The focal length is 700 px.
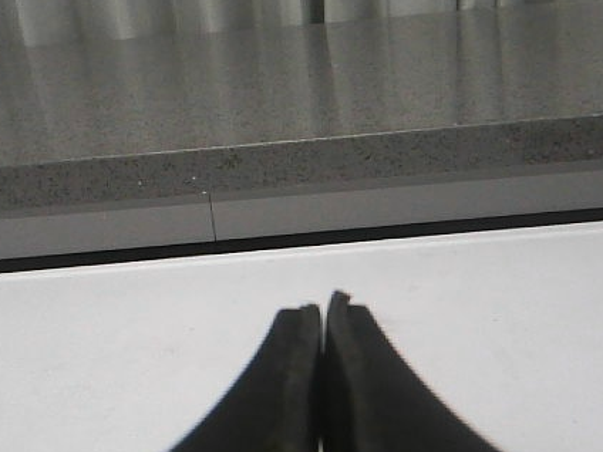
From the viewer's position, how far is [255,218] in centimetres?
59.5

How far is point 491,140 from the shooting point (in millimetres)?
553

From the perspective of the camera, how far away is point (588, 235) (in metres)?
0.567

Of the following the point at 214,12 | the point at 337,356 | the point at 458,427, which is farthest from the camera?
the point at 214,12

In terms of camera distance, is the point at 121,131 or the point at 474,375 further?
the point at 121,131

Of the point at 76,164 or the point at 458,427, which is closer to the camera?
the point at 458,427

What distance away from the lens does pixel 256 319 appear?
504 millimetres

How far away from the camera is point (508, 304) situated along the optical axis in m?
0.487

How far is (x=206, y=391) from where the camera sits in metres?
0.436

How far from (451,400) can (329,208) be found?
0.742 ft

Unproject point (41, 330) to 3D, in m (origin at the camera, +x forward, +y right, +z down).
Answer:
(0.518, -0.188, 0.075)

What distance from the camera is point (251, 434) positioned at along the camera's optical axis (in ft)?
0.261

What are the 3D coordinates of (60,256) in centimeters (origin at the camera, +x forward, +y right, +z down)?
(61.6, -20.9, 2.6)

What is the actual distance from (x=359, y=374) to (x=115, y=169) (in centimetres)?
50.5

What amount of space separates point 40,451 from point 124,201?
0.768 ft

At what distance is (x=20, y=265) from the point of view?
24.13 inches

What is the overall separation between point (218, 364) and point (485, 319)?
18.1 centimetres

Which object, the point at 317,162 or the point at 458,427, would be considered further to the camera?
the point at 317,162

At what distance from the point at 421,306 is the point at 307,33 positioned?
65.7 centimetres

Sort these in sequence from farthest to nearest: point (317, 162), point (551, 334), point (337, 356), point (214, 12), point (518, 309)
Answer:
1. point (214, 12)
2. point (317, 162)
3. point (518, 309)
4. point (551, 334)
5. point (337, 356)

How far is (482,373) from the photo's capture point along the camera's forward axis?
42.3cm

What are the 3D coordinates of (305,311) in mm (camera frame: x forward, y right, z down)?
(124, 1, 15)

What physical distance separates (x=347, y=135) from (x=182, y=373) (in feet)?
0.736
